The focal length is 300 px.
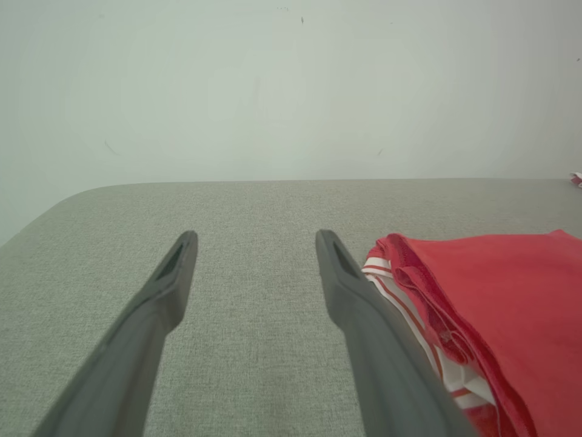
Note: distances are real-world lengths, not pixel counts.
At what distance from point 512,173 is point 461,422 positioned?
0.864 meters

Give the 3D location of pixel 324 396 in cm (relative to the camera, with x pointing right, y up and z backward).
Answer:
(2.2, -11.7, -19.1)

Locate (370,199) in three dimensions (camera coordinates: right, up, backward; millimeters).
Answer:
(109, 26, -427)

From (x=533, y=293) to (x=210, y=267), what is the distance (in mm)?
265

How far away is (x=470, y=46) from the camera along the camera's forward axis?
60.9cm

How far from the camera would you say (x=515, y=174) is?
75.0 cm

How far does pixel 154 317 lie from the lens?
7.2 cm

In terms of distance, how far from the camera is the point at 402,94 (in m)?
0.635

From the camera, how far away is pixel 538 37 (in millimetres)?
618

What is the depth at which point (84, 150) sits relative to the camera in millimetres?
590

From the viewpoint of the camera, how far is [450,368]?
211mm

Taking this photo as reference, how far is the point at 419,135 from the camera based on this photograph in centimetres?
67.8

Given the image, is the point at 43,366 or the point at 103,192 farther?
the point at 103,192

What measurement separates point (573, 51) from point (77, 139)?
1042 mm

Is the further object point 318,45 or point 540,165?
point 540,165

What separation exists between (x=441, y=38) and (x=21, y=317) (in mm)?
772

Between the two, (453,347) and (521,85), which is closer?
(453,347)

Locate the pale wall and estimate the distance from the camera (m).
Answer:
(253, 91), 0.593 m
